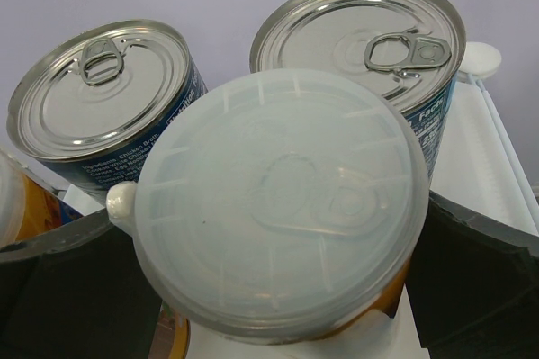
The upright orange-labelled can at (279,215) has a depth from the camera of 76 millimetres.
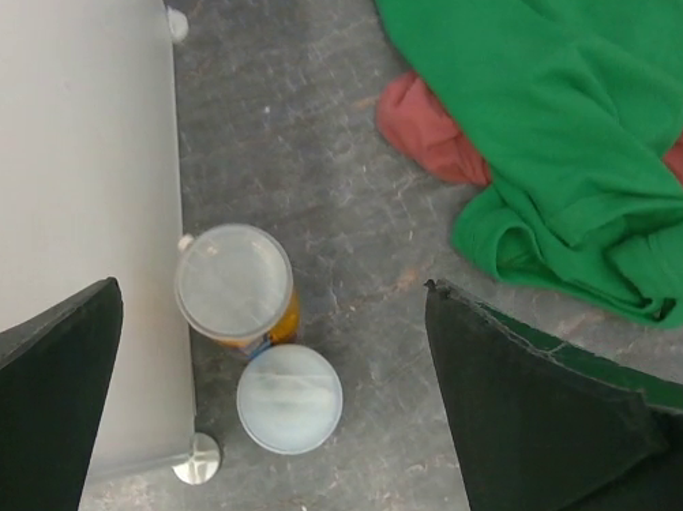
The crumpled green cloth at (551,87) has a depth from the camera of 387 millimetres.
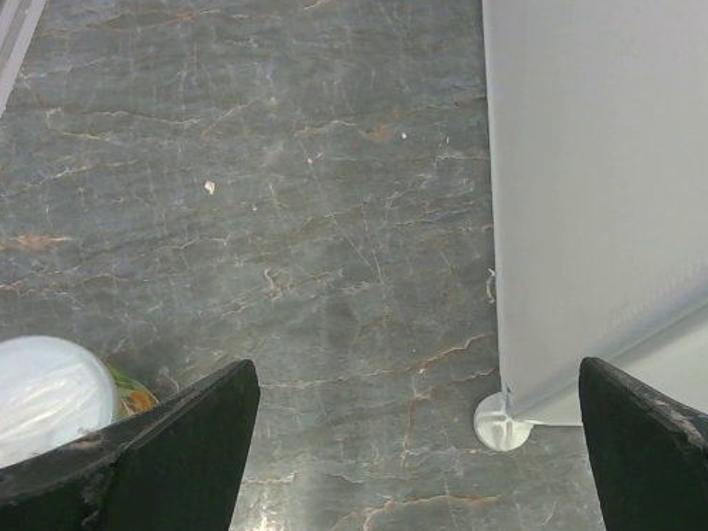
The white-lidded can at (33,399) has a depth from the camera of 241 millimetres.
